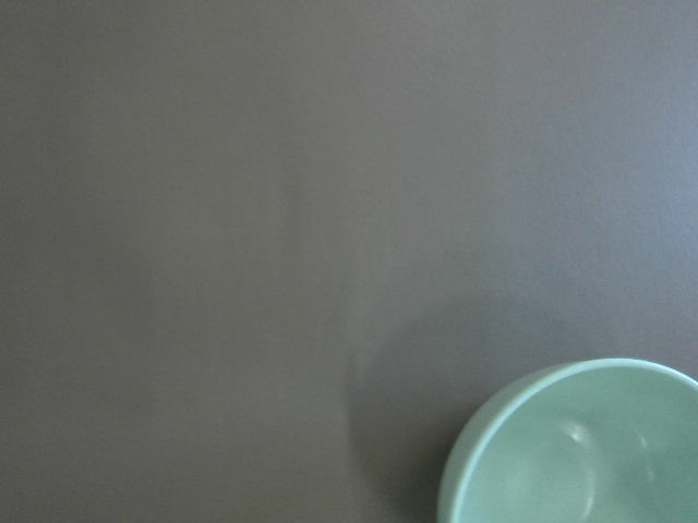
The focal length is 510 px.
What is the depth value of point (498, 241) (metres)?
Approximately 0.270 m
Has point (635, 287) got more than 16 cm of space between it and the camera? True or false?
True
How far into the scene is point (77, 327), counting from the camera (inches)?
Approximately 9.2 in
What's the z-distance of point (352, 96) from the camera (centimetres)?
Approximately 26.5 cm
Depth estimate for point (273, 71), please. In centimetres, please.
Approximately 25.9 cm
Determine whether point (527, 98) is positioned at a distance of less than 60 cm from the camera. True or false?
True
